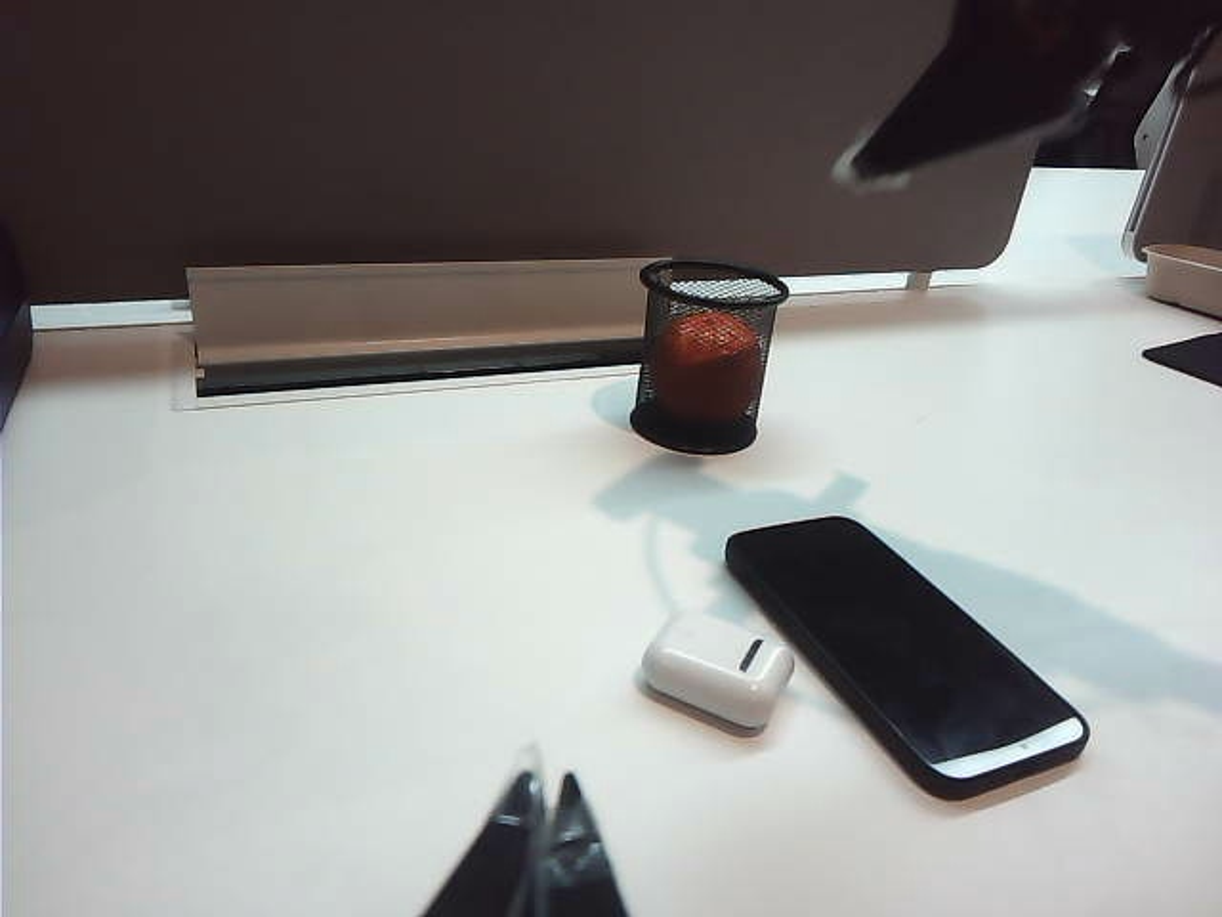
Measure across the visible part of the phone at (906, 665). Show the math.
True size ≈ 16.1 cm
Endpoints: (755, 531), (1029, 775)
Size in pixels = √((1029 − 755)² + (775 − 531)²) = 367 px
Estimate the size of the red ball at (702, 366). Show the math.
True size ≈ 6.9 cm
Endpoints: (650, 366), (762, 366)
Size in pixels = 762 − 650 = 112 px
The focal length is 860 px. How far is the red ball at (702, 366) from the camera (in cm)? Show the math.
Depth = focal length × true size ÷ size in pixels = 860 × 6.9 ÷ 112 = 53.0 cm
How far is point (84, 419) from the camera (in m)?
0.504
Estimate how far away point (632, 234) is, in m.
0.740
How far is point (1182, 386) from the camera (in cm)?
71.3
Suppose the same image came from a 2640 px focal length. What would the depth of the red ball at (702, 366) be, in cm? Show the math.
Depth = focal length × true size ÷ size in pixels = 2640 × 6.9 ÷ 112 = 162.6 cm
